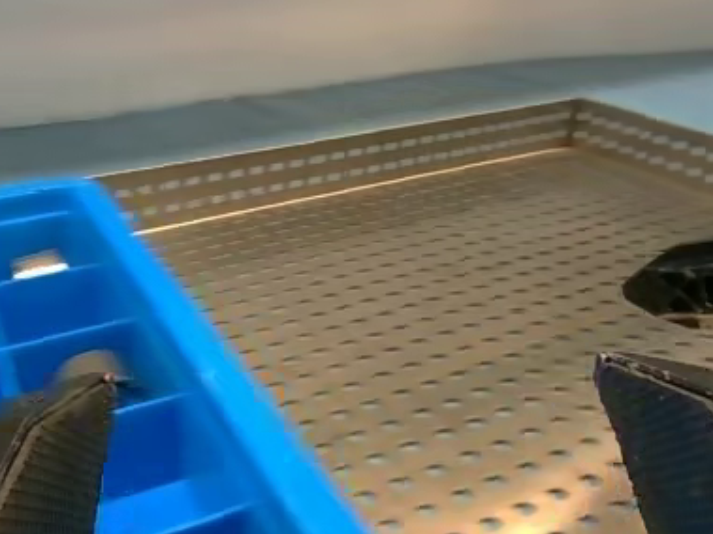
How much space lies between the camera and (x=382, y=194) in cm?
51.7

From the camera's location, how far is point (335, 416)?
30.0 centimetres

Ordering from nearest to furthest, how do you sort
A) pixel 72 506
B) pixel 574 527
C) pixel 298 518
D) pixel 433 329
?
pixel 72 506, pixel 298 518, pixel 574 527, pixel 433 329

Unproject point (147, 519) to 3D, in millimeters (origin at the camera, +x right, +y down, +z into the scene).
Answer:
(-67, 82, 232)

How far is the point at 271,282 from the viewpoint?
39.8 cm

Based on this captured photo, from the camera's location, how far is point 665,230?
48.0 cm

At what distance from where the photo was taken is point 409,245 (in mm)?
449

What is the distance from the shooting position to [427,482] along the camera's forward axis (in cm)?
26.8

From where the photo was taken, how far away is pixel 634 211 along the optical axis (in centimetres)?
50.7

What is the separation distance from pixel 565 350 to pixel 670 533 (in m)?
0.267

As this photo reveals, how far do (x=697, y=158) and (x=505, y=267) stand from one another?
0.668 feet

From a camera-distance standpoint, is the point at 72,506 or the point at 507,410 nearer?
the point at 72,506

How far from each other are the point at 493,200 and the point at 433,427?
25.5cm

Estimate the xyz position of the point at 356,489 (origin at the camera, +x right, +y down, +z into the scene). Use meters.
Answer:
(0.000, 0.079, 0.262)

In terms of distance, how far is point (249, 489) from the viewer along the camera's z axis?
19.2 cm

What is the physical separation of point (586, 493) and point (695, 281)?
0.083 metres

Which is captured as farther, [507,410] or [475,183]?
[475,183]

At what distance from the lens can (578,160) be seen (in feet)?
1.945

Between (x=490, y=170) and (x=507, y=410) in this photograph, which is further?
(x=490, y=170)

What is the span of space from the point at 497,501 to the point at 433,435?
0.039 meters

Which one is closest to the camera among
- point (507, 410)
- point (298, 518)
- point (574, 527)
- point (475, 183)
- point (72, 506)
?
point (72, 506)

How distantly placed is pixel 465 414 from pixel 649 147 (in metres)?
0.346

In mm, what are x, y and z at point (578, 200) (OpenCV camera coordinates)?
(151, -46, 522)
